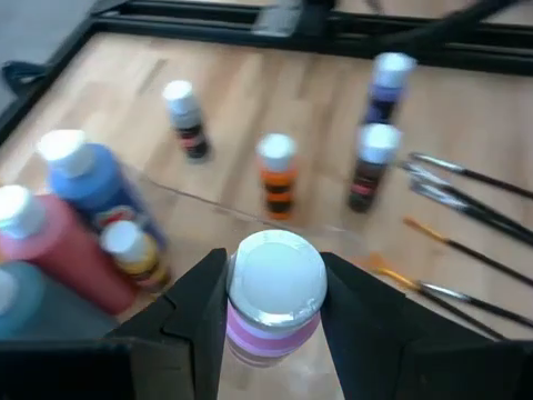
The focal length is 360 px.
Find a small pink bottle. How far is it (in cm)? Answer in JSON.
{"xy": [42, 237], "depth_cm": 22.8}
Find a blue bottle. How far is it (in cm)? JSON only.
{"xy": [89, 182], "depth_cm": 24.8}
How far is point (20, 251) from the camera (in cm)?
22.6
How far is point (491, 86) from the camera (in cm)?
43.9
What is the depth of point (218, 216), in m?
0.39
